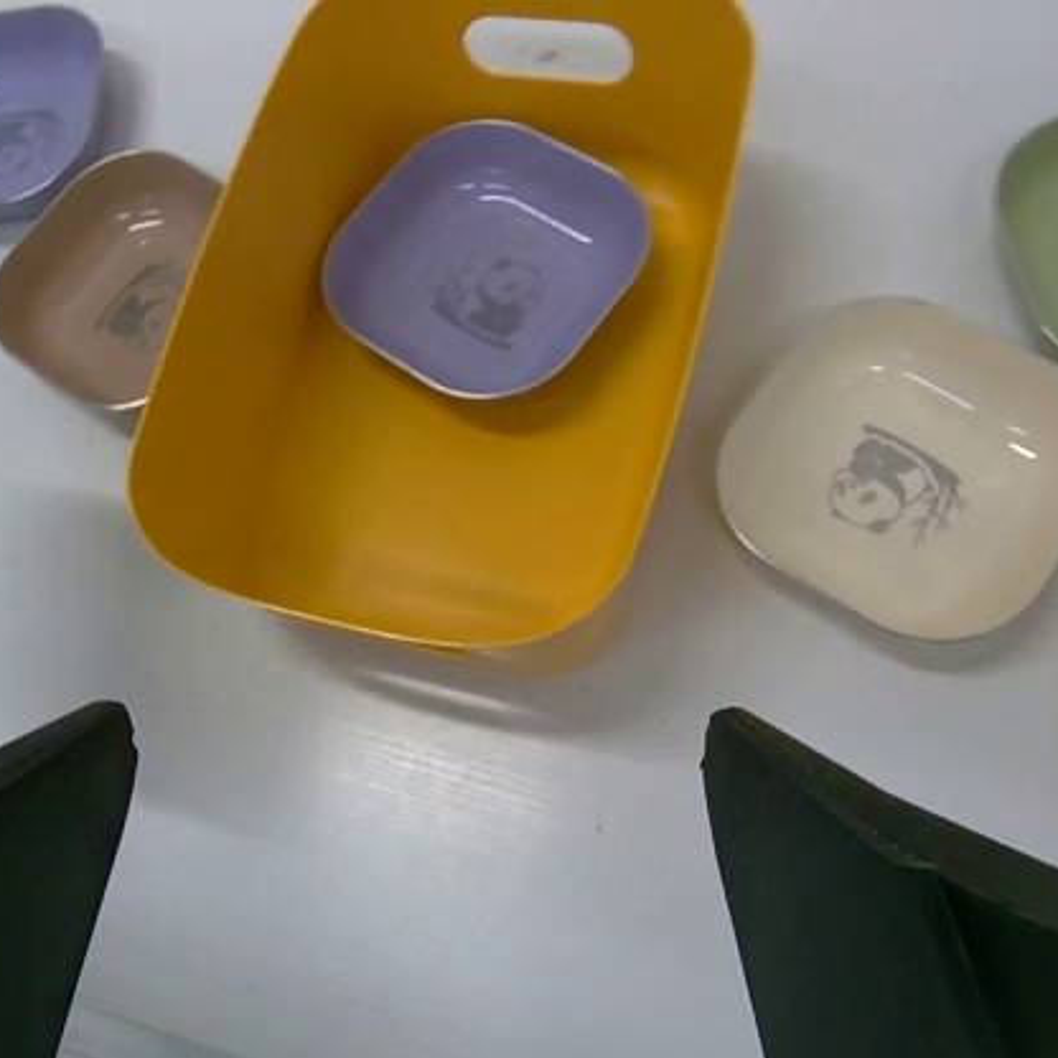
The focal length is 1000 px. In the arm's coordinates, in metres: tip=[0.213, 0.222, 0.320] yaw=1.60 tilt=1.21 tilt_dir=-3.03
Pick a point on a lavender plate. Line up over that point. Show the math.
Lavender plate: pixel (489, 255)
Going straight down, the gripper lands at: (598, 868)
Gap right in the picture: about -0.040 m
Gap up in the picture: about 0.304 m
Picture right, in the arm's axes = (cos(yaw), sin(yaw)) = (cos(1.60), sin(1.60)) = (-0.029, 1.000)
Picture up, in the arm's axes = (-sin(yaw), cos(yaw)) = (-1.000, -0.029)
Move = gap right * picture right + gap up * picture up = -0.040 * (-0.029, 1.000) + 0.304 * (-1.000, -0.029) = (-0.303, -0.049) m
New position = tip + move = (0.213, 0.222) + (-0.303, -0.049) = (-0.090, 0.173) m
Length of the move = sqrt((-0.303)^2 + (-0.049)^2) = 0.307 m
Already lined up (within 0.02 m)? 0.307 >= 0.02, so no
